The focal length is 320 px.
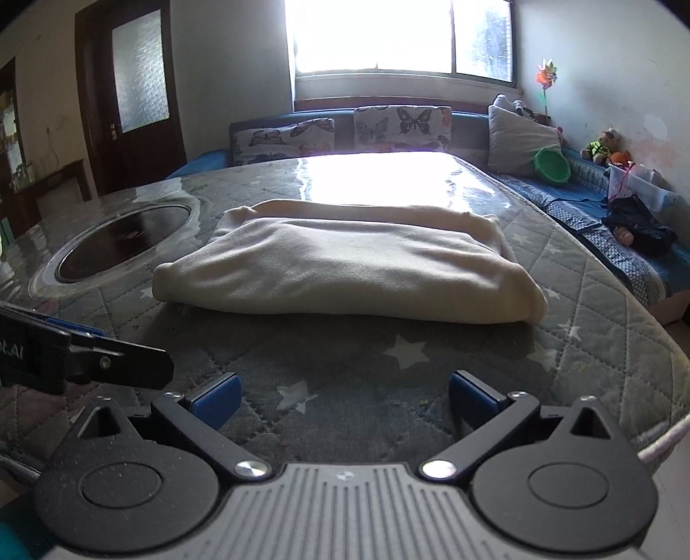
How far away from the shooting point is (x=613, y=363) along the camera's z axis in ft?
0.499

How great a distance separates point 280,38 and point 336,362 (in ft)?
7.202

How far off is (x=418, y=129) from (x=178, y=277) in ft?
6.184

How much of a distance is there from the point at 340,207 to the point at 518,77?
10.620ft

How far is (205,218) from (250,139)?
5.173 feet

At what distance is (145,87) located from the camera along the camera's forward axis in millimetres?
1727

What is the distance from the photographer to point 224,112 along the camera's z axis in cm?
173.4

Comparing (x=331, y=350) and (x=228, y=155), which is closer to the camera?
(x=331, y=350)

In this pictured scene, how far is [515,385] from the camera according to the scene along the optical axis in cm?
15.3

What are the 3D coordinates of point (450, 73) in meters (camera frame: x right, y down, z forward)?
(0.955, -2.055, 2.246)

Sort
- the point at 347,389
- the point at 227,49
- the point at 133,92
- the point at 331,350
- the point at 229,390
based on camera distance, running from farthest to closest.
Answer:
the point at 133,92
the point at 227,49
the point at 331,350
the point at 347,389
the point at 229,390

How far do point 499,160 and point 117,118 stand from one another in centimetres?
288.8

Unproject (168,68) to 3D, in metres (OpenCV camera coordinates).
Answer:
(-1.197, -1.568, 1.486)

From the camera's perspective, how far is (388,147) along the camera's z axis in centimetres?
174.3

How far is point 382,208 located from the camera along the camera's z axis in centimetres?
29.2

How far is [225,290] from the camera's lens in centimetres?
20.9

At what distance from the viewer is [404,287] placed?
0.187 metres

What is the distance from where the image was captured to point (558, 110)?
71.61 inches

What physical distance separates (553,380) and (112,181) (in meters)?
2.948

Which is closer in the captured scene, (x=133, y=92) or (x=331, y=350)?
(x=331, y=350)

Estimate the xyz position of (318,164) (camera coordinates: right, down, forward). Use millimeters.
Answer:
(-53, -266, 589)

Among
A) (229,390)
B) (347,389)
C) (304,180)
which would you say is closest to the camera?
(229,390)

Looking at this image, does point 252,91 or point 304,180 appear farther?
point 252,91
